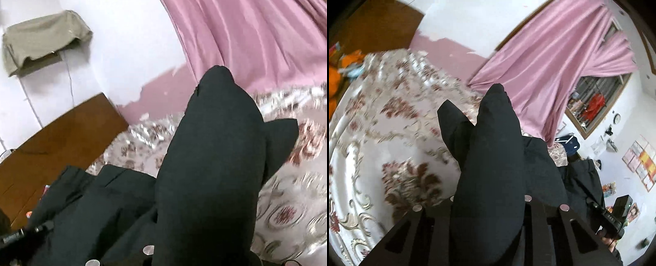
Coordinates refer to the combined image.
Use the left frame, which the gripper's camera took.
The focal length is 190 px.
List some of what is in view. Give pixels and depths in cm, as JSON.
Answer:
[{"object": "wooden headboard", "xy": [48, 156], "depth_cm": 110.3}]

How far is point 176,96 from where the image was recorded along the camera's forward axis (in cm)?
141.2

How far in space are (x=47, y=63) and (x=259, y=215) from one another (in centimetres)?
176.0

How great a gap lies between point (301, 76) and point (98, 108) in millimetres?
1526

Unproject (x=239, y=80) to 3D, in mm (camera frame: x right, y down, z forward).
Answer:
(461, -342, 1076)

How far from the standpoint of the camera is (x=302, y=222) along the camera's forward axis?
0.208m

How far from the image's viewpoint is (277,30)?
76.6 cm

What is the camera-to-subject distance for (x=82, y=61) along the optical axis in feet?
5.280

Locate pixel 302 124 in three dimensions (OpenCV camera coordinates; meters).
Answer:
(0.356, -0.037, 0.388)

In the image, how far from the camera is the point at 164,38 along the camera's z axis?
1.233 m

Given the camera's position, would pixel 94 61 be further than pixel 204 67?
Yes

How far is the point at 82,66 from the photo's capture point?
5.252ft

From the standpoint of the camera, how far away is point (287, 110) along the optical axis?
2.206 feet

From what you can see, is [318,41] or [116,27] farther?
[116,27]

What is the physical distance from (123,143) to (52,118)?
63.0 centimetres

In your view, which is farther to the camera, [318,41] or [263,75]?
[263,75]

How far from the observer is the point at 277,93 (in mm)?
792

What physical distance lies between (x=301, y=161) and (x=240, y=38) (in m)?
0.896
